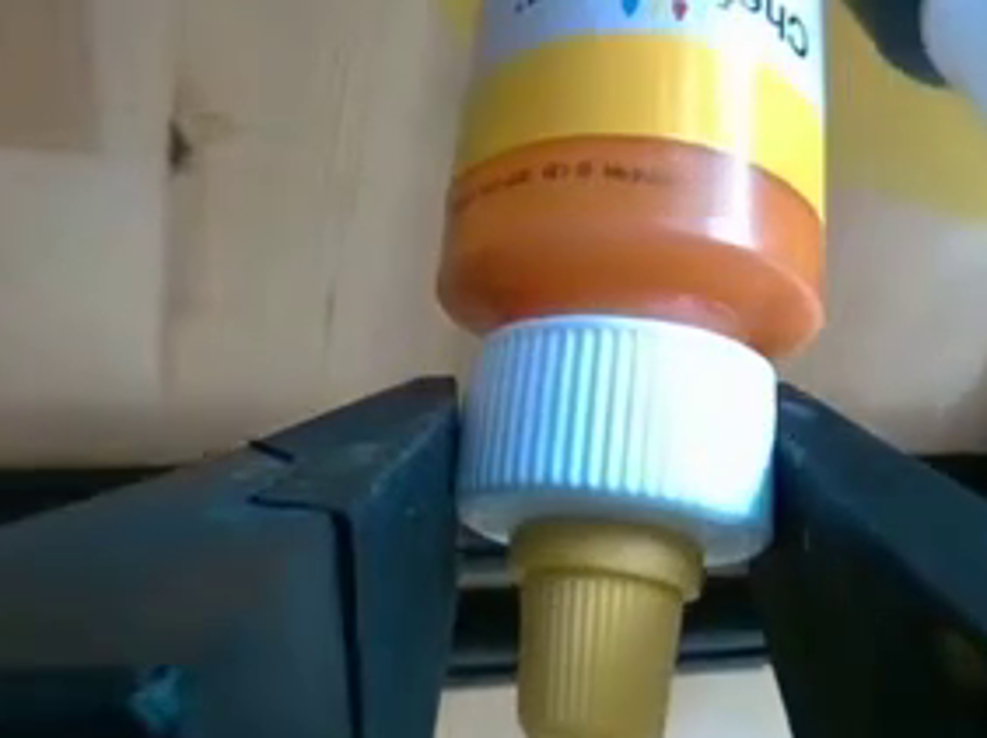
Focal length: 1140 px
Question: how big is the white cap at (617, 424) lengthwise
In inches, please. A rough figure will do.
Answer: 1 in

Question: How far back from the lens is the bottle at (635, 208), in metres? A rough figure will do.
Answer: 0.09 m

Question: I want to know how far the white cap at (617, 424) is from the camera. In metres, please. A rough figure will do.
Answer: 0.09 m

